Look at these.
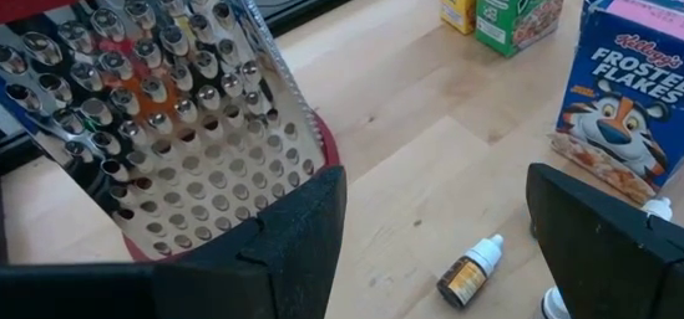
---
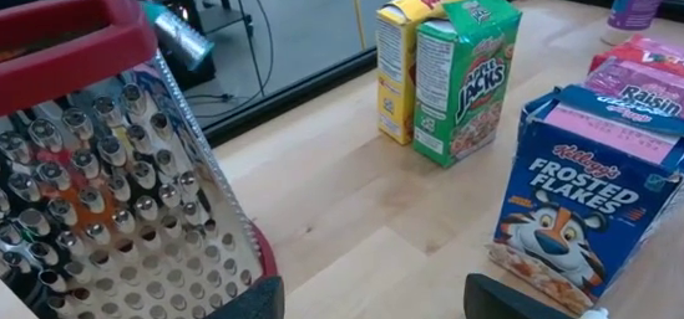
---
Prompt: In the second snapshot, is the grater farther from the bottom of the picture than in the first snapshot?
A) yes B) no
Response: B

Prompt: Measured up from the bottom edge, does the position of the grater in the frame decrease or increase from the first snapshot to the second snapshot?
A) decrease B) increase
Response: A

